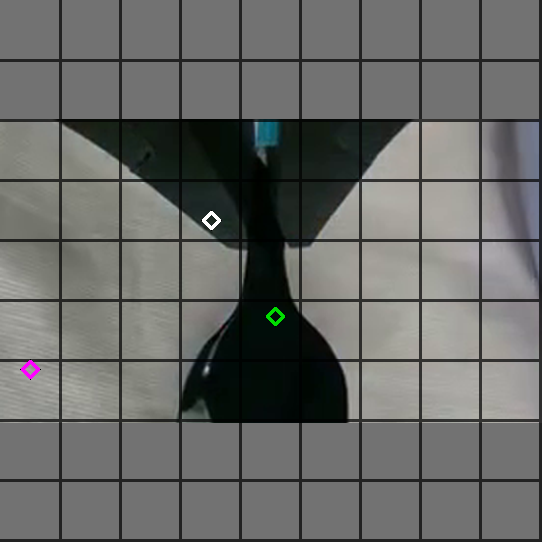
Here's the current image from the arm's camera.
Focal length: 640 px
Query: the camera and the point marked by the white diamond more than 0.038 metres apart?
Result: Yes
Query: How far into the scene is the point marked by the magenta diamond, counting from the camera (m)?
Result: 0.095 metres
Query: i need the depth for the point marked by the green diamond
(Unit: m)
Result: 0.099 metres
